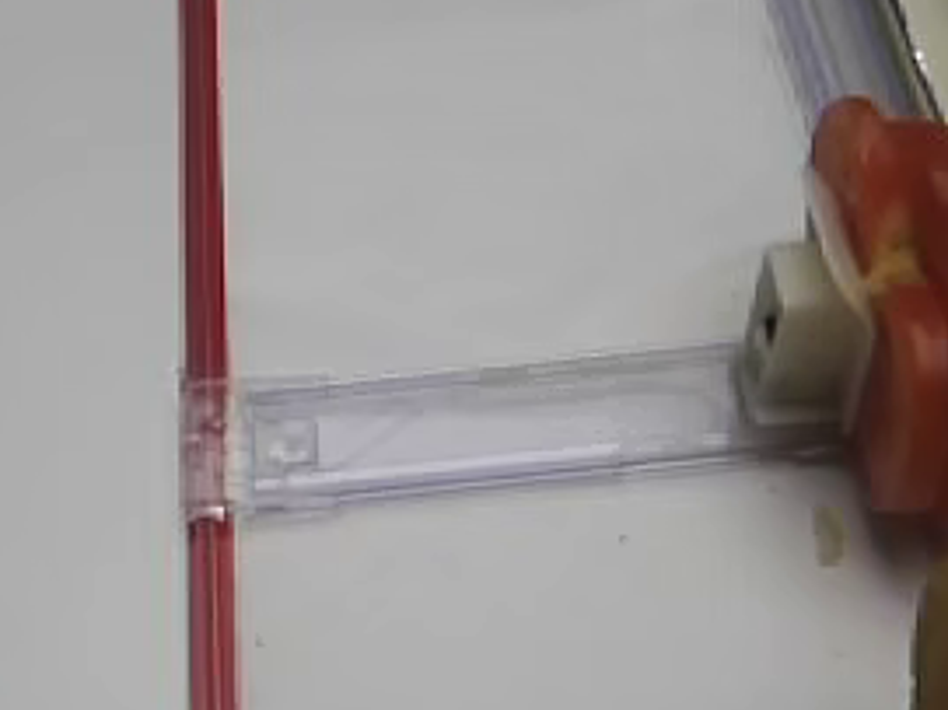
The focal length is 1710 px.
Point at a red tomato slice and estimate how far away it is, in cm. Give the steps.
Pixel: (907, 407)
Edge pixels: (904, 285), (904, 512)
Size in the image = 512 - 285 = 227 px
Actual size ≈ 4.6 cm
Distance from the camera = focal length · actual size / size in the image = 1710 · 4.6 / 227 = 34.7 cm
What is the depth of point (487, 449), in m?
0.41
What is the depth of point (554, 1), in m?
0.49
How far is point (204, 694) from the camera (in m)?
0.38
